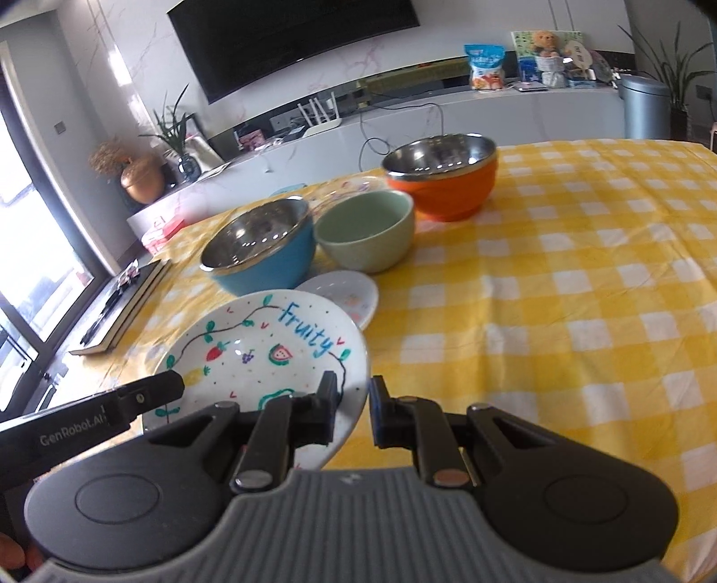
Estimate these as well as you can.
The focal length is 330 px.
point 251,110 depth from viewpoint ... 1.63 metres
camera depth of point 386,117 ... 1.34 metres
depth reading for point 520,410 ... 0.17 metres
